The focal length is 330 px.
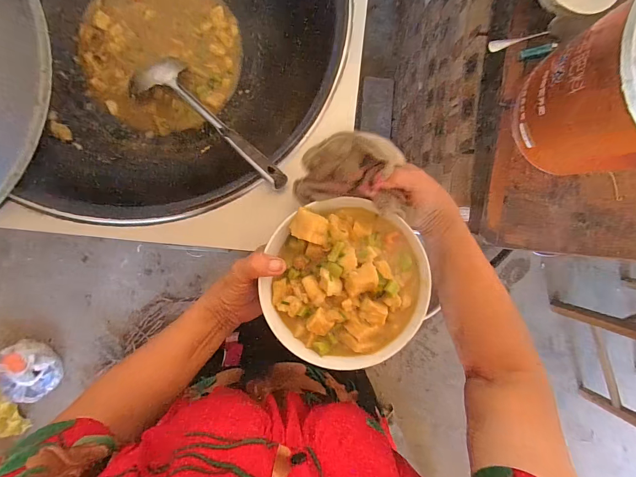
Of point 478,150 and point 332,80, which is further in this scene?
point 478,150

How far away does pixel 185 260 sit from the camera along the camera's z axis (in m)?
1.13

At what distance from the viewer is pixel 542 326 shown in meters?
1.38

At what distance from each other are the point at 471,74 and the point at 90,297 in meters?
1.27

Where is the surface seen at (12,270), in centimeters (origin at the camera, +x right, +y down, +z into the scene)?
(-97.7, 10.1, 104.9)

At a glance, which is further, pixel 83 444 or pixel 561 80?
pixel 561 80

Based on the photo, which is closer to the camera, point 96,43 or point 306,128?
point 306,128

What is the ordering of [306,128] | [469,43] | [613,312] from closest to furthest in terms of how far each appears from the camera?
[306,128], [469,43], [613,312]

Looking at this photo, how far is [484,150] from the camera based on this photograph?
639 millimetres

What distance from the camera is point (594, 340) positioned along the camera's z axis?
1.21 m

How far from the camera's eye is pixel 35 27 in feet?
1.39

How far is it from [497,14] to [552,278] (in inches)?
45.37

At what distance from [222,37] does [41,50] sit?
0.964 ft

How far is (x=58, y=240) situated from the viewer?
104.7 centimetres

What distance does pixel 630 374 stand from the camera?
1.42 metres

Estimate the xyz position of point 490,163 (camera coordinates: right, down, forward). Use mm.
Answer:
(326, -142, 618)

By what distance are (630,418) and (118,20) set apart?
189.1cm

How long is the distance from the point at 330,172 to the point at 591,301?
1.57 m

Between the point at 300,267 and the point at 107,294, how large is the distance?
1026 mm

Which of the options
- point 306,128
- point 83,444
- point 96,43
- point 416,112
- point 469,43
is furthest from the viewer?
point 416,112

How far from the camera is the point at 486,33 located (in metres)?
0.66

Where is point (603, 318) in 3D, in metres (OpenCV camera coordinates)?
(1.004, 0.282, 1.153)

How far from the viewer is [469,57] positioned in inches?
27.86
